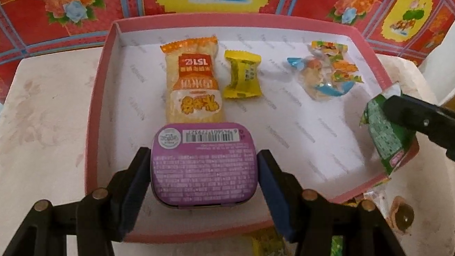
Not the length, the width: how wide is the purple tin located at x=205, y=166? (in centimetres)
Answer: ~5.7 cm
